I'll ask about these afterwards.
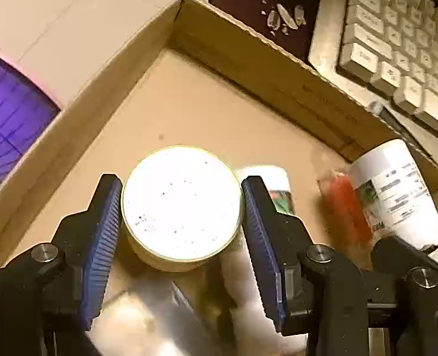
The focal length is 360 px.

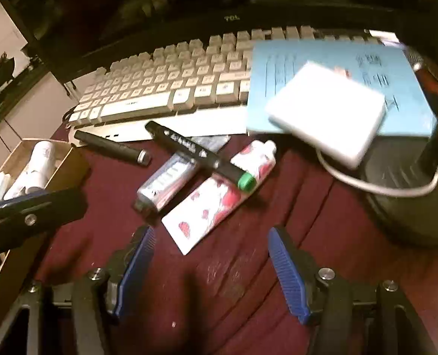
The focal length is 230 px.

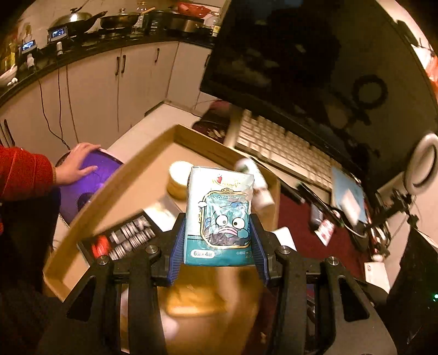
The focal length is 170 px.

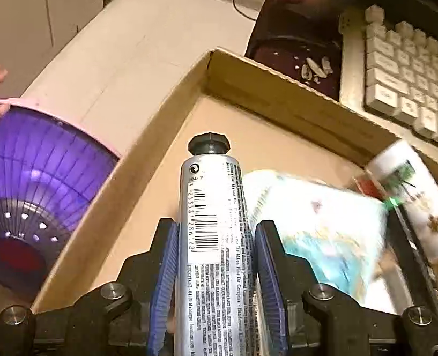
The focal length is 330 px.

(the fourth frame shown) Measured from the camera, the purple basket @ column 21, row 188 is 389 mm away.
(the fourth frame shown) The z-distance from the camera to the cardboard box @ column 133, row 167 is 159 mm.
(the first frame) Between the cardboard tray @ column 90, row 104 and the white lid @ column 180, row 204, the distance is 60 mm.
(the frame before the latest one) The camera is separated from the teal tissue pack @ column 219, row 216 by 111 mm.
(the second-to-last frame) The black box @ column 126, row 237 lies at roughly 138 mm from the camera.
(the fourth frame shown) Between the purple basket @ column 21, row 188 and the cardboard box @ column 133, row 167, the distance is 322 mm.
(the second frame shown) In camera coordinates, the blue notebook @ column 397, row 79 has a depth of 154 mm.
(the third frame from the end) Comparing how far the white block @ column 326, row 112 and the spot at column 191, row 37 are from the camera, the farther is the spot at column 191, row 37.
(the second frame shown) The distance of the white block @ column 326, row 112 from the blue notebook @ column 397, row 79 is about 101 mm.
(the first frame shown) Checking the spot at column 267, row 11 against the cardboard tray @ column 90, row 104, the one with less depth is the cardboard tray @ column 90, row 104.
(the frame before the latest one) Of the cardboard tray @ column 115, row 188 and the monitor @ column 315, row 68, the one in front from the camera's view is the cardboard tray.
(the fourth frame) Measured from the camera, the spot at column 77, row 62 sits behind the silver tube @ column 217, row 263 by 999 mm.
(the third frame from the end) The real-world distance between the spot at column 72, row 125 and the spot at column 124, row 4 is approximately 192 mm.
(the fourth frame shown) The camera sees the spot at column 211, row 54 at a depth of 194 mm.
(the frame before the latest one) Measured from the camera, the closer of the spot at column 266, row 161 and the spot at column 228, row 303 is the spot at column 228, row 303.
